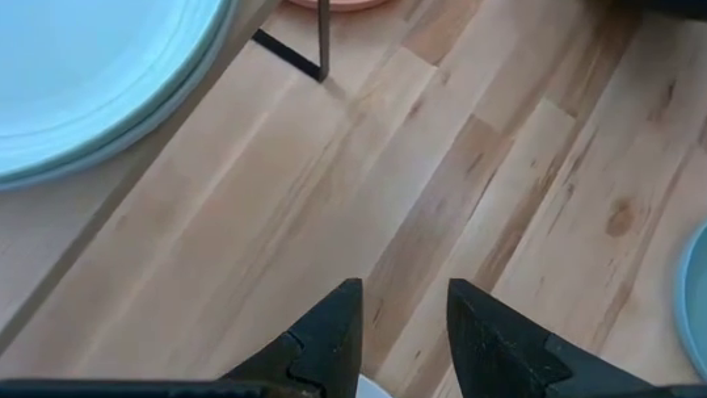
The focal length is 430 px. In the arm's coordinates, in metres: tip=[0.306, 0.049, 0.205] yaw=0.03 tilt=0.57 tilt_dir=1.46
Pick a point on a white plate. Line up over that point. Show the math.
White plate: at (76, 54)
Where the gripper would land: (362, 311)
Gap right in the image ~ -0.126 m
Gap up in the image ~ 0.100 m
Image right, in the arm's axes = (cos(yaw), sin(yaw)) = (cos(0.03), sin(0.03)) = (1.000, 0.030)
Image up, in the arm's axes = (-sin(yaw), cos(yaw)) = (-0.030, 1.000)
Move = gap right * image right + gap up * image up = -0.126 * (1.000, 0.030) + 0.100 * (-0.030, 1.000) = (-0.129, 0.096) m
New position = tip + move = (0.306, 0.049) + (-0.129, 0.096) = (0.177, 0.145) m
Distance to move = sqrt((-0.129)**2 + 0.096**2) = 0.161 m
Lined up already (within 0.02 m)? 0.161 >= 0.02, so no
